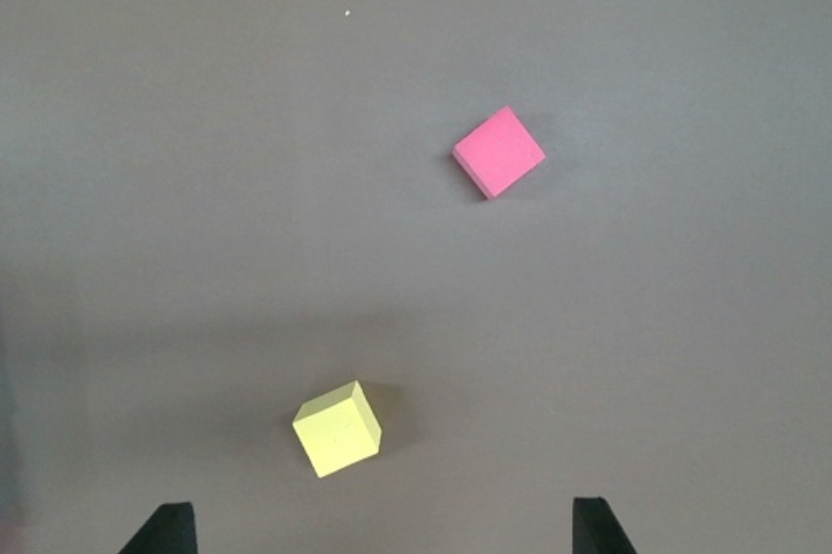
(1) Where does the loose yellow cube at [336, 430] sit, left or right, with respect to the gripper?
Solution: Easy: left.
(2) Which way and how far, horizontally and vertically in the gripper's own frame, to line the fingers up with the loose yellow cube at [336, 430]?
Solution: Go 7 cm to the left and 13 cm down.
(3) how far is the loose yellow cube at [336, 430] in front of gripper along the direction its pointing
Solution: About 42 cm, forward only.
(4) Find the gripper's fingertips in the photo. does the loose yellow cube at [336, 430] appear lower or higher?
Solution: The loose yellow cube at [336, 430] is higher in the photo.
